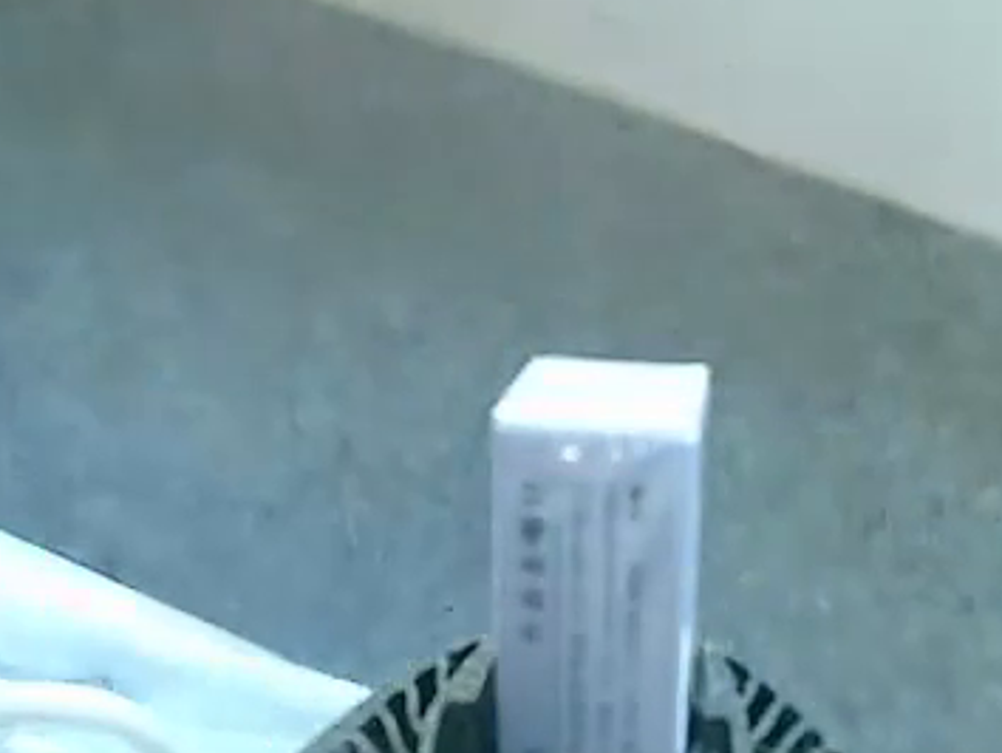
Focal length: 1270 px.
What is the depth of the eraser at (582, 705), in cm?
11.9
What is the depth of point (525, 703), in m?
0.116
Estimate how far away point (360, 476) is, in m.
0.397
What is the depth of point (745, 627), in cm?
35.6
